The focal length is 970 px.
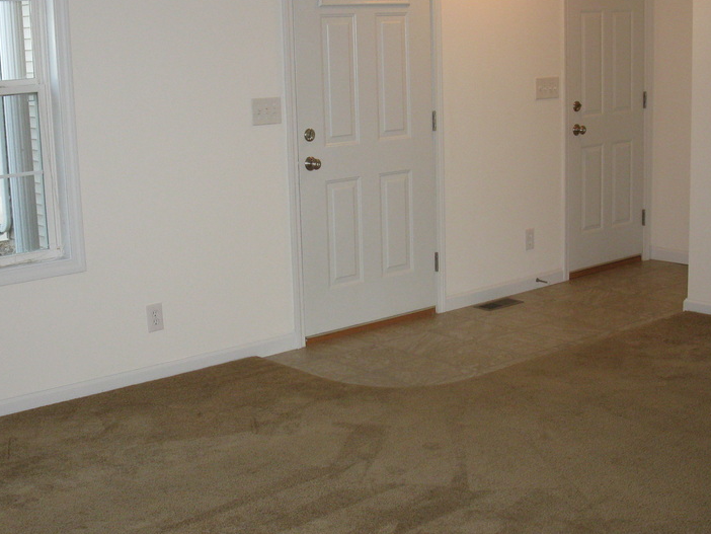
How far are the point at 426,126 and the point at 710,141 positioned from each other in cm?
147

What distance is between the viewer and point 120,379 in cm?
426

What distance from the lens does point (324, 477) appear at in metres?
3.36

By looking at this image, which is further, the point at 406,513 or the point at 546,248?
the point at 546,248

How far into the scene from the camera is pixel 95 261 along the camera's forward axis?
4.12 metres

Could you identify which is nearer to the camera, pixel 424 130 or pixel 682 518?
pixel 682 518

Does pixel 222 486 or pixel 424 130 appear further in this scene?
pixel 424 130

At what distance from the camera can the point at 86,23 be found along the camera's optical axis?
12.9ft

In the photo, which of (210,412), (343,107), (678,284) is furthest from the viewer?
(678,284)

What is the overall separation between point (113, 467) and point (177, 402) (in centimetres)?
63

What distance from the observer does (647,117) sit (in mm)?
6392

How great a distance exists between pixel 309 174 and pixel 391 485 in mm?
1937

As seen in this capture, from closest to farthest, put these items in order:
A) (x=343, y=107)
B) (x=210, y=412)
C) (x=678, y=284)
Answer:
(x=210, y=412) < (x=343, y=107) < (x=678, y=284)

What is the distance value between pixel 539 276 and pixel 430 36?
65.3 inches

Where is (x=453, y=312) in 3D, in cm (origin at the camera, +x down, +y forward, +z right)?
(25, 542, 54)

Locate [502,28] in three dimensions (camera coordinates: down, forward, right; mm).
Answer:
(-1342, 5454, 830)

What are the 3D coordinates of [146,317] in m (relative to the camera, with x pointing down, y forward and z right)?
(0.23, 4.31, -0.93)

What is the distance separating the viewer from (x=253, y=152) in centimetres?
454

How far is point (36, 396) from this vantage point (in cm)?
403

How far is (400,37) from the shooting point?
5.00 m

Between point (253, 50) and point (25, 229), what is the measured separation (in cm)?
132

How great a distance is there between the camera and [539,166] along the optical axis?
578cm

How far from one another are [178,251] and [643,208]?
3.48 m
